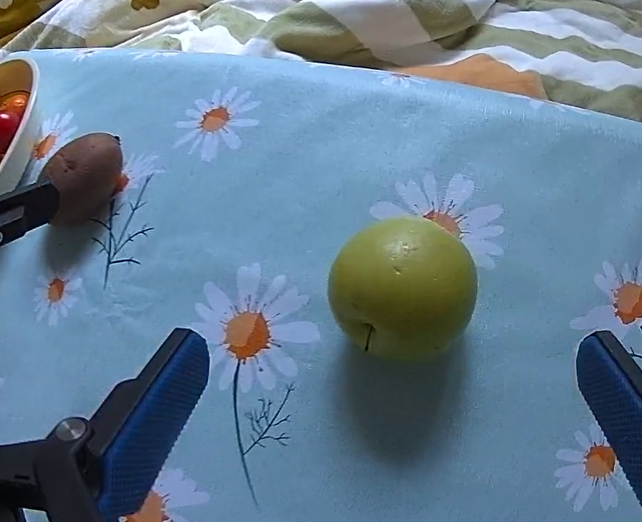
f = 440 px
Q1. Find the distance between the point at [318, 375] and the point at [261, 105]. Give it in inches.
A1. 6.1 inches or so.

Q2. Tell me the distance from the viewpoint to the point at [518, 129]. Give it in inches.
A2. That's 8.1 inches.

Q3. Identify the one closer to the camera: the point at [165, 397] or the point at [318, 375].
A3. I'd say the point at [165, 397].

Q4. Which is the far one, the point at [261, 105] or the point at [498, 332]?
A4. Probably the point at [261, 105].

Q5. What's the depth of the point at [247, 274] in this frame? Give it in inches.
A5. Maybe 8.1 inches.

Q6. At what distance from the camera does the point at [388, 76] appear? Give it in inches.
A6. 9.4 inches from the camera.

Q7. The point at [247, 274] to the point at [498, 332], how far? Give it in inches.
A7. The distance is about 4.5 inches.

